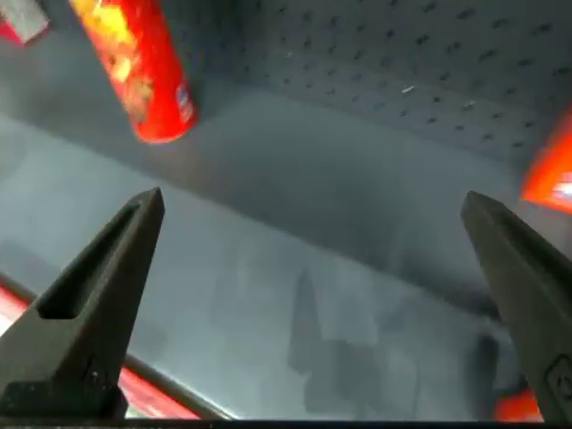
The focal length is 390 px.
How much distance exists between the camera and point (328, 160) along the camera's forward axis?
15.48 inches

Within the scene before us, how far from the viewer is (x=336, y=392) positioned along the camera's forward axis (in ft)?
0.889

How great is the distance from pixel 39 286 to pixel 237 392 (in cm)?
19.1

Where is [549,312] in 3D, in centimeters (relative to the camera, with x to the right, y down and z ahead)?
(5.5, 2.1, 8.2)

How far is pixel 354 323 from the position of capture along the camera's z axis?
29.7cm

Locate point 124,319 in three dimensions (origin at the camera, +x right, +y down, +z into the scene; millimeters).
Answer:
(-38, 25, 93)

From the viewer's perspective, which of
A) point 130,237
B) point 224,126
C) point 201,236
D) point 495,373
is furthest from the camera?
point 224,126

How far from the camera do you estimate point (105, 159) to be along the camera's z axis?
1.314 feet

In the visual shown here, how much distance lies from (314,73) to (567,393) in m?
0.392

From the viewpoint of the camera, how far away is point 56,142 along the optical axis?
0.419 metres

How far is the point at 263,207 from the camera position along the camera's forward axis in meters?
0.363

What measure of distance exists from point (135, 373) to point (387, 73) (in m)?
0.345

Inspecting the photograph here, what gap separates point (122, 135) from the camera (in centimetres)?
42.0

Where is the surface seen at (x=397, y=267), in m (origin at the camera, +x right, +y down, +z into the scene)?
(0.091, 0.044, 0.322)

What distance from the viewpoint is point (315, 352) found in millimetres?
287

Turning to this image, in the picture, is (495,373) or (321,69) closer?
(495,373)

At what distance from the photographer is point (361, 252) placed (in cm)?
33.1

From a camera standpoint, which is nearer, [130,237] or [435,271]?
[130,237]

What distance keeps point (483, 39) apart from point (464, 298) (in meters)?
0.213

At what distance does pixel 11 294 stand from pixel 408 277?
12.82 inches

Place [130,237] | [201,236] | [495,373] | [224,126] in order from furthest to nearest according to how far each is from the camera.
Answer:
[224,126] → [201,236] → [495,373] → [130,237]

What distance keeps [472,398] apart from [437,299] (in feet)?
0.233

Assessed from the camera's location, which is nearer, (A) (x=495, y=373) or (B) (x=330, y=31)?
(A) (x=495, y=373)
